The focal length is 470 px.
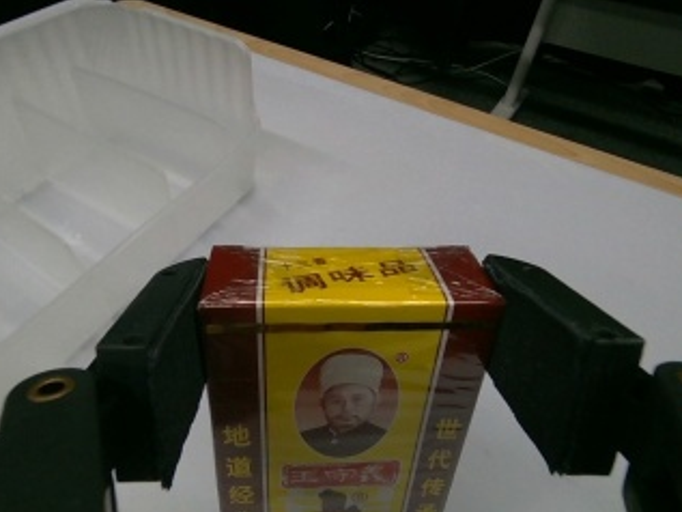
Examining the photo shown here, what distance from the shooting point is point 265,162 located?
0.34m

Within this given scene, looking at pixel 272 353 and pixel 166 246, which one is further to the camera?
pixel 166 246

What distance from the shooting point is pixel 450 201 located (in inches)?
13.16

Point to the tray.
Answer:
(35,214)

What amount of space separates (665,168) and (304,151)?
1.57 meters

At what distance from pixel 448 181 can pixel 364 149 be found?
67mm

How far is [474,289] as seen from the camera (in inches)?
3.52

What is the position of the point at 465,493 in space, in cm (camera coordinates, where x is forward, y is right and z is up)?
(21.0, 5.5, -10.5)

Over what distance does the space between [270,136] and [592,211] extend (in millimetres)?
241

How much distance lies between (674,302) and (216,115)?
0.31 metres

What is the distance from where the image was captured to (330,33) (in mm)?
1614

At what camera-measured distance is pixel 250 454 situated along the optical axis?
0.10m

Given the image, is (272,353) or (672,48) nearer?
(272,353)

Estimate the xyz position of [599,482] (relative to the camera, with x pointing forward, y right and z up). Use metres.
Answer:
(0.221, 0.117, -0.103)

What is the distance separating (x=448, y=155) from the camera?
366mm

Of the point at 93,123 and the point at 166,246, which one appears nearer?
the point at 166,246

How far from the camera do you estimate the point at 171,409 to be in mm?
70

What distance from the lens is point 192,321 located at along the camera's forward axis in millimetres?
81
